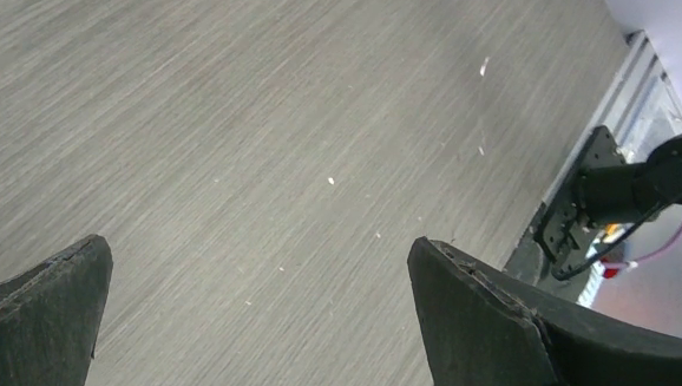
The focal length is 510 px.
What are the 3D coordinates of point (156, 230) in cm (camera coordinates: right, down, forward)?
(-11.7, 2.4, 31.1)

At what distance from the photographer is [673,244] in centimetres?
73.1

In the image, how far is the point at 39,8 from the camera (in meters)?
0.281

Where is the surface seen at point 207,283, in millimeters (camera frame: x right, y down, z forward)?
(-88, 60, 328)

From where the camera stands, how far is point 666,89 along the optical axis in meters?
0.777

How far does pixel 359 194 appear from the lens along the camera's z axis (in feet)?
1.362

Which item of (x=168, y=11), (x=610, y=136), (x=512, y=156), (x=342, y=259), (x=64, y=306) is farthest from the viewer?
(x=610, y=136)

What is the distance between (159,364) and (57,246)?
95 mm

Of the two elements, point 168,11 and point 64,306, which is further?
point 168,11

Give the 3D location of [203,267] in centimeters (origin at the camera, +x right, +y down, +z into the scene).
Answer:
(-9.1, 4.9, 32.7)

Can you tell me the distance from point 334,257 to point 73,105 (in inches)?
8.37

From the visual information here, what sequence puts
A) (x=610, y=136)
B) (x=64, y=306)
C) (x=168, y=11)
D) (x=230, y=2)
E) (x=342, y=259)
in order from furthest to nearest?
(x=610, y=136)
(x=342, y=259)
(x=230, y=2)
(x=168, y=11)
(x=64, y=306)

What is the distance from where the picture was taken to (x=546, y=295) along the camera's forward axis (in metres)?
0.105

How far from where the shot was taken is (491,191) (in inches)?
20.33

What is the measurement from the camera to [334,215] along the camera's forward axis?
39.7 centimetres

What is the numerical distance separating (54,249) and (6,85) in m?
0.097

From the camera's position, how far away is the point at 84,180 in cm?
28.7

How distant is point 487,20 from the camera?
0.548m

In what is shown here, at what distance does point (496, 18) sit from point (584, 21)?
0.595 ft

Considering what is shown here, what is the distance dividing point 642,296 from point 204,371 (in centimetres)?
56.7

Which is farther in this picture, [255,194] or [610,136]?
[610,136]

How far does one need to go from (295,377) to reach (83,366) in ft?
0.851
